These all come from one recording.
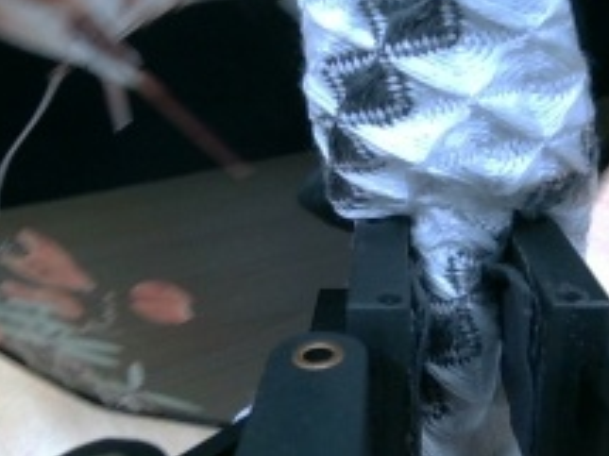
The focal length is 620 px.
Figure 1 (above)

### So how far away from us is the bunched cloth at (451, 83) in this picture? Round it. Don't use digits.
Eight centimetres

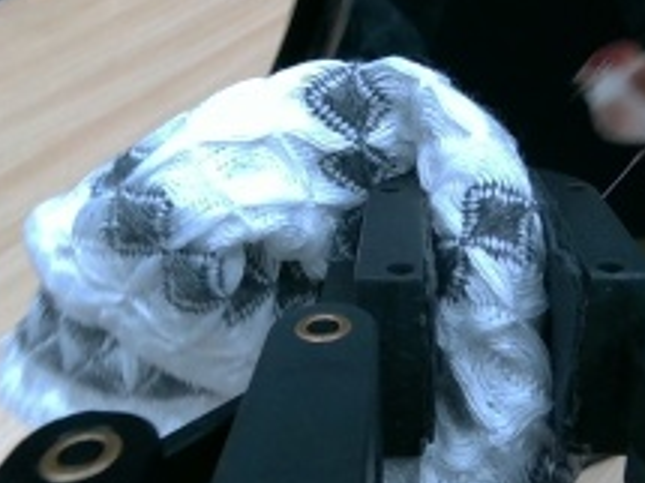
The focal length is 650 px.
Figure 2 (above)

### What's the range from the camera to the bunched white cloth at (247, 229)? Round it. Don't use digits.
Nine centimetres

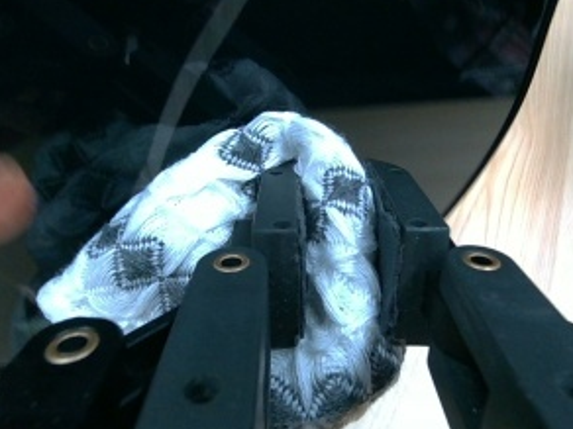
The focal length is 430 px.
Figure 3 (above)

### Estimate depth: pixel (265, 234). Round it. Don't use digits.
Eight centimetres

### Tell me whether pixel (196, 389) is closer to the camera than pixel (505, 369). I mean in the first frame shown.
No

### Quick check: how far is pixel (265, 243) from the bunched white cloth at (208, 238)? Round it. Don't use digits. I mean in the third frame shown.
Two centimetres

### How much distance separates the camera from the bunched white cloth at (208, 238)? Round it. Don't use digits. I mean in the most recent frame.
Nine centimetres

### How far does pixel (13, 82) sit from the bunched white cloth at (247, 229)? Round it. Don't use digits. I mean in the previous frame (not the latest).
Thirty-six centimetres

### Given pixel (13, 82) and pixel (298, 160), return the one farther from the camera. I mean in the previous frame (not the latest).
Pixel (13, 82)

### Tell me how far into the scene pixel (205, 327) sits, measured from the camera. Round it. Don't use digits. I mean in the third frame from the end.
Seventeen centimetres

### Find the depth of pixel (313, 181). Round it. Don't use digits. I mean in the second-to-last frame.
Ten centimetres

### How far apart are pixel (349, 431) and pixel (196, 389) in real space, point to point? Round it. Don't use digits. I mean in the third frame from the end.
Fifteen centimetres

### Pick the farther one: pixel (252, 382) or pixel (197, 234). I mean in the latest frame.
Pixel (197, 234)

